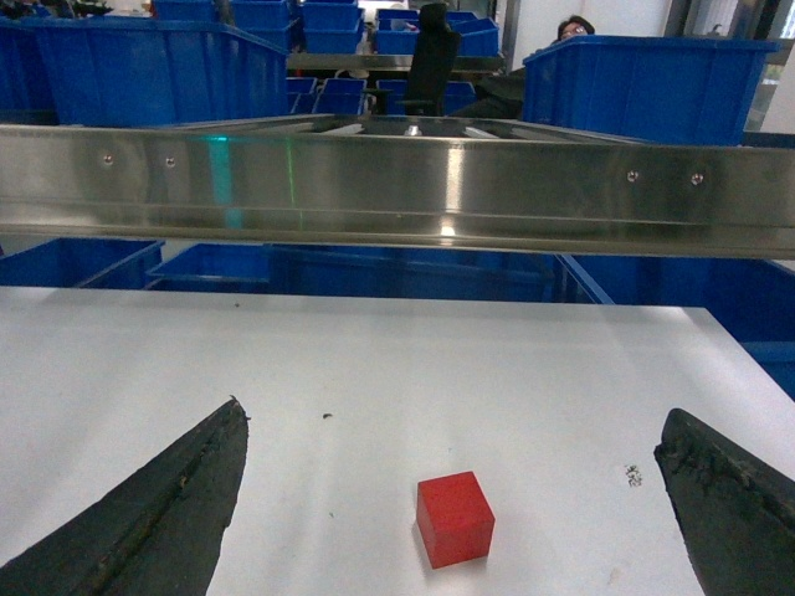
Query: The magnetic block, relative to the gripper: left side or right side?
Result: right
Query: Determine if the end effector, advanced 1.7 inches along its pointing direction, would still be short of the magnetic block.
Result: Yes
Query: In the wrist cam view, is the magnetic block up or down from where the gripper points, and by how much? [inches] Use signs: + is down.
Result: +6.5
